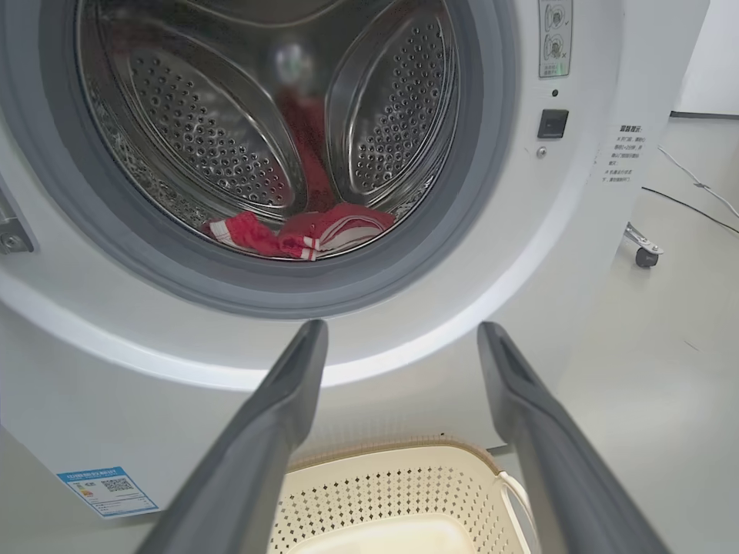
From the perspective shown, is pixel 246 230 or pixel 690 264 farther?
pixel 690 264

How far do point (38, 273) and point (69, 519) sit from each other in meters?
0.386

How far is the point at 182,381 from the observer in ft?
1.084

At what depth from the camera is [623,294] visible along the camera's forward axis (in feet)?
2.728

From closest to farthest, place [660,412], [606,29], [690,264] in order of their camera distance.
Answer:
[606,29], [660,412], [690,264]

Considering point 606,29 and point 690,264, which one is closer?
point 606,29

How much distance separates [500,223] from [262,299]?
21.0 cm

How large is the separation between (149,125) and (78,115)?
33.8 cm

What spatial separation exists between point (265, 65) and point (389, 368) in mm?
444

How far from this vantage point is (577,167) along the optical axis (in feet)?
0.927

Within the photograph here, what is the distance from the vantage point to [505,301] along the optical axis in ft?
1.098

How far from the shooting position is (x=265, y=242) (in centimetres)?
37.1

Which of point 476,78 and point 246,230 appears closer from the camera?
point 476,78

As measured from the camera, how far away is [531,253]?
32.2cm

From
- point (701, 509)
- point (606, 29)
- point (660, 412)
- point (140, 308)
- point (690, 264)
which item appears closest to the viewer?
point (606, 29)

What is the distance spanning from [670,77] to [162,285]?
1.307 feet

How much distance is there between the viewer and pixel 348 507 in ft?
1.380

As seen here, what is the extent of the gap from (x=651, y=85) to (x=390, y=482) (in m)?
0.443

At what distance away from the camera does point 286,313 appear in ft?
1.079

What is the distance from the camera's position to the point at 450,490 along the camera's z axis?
417 mm

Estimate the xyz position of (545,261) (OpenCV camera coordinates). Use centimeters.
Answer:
(15.5, -1.4, 31.6)

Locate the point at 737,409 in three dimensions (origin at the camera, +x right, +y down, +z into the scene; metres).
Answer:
(0.633, 0.228, 0.552)

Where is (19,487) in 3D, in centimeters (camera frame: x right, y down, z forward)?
(-46.8, 28.1, 50.7)
